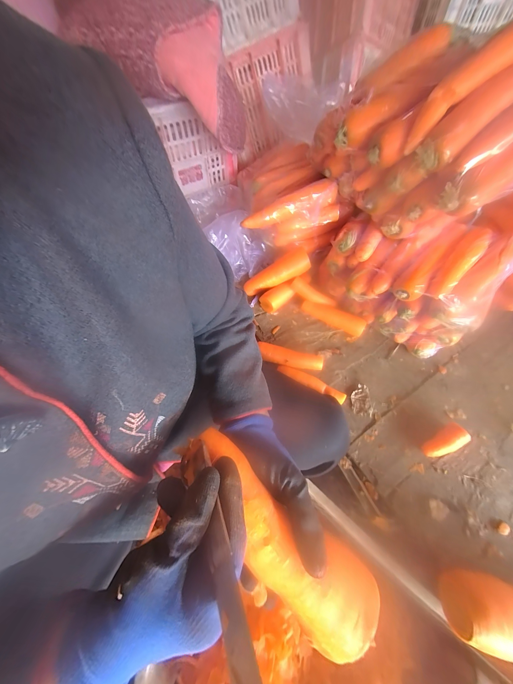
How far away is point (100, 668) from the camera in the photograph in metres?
0.132

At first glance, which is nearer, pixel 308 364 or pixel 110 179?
pixel 110 179

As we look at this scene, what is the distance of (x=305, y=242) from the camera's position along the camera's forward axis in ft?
1.939

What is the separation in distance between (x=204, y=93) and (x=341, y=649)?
0.784 m

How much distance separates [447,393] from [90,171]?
671mm

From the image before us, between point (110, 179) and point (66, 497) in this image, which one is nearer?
point (110, 179)

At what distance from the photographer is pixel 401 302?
46.2 centimetres

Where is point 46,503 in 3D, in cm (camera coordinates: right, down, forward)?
(-15.2, 11.7, 15.8)

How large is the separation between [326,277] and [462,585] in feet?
1.863

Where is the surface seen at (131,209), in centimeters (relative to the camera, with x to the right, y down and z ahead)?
(-7.9, -8.4, 13.8)

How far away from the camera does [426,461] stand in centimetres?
41.9

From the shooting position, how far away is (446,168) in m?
0.342

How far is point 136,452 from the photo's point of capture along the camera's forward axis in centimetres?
19.9

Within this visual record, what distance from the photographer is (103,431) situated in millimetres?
171

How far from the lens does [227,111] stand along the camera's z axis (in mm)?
531

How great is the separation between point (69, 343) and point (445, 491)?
1.964 feet

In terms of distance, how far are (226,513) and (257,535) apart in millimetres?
52

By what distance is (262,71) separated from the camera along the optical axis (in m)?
0.595

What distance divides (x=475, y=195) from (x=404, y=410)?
39.2cm

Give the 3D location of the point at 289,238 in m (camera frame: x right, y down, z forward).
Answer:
(0.086, -0.271, 0.572)

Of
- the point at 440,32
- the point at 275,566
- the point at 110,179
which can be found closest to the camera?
the point at 110,179

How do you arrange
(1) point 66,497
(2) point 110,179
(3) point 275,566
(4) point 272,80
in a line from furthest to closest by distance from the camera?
1. (4) point 272,80
2. (3) point 275,566
3. (1) point 66,497
4. (2) point 110,179

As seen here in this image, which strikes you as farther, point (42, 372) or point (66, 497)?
point (66, 497)
